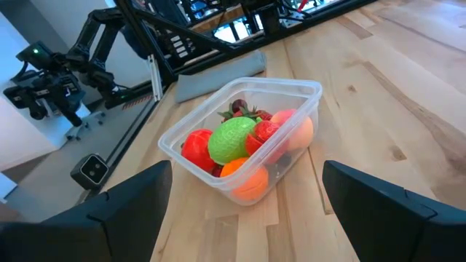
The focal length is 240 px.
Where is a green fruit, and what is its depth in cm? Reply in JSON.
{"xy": [226, 146], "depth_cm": 27.5}
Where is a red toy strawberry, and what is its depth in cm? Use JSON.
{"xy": [194, 152], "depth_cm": 30.2}
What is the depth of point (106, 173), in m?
0.442
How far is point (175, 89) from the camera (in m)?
0.712
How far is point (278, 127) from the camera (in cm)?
27.0
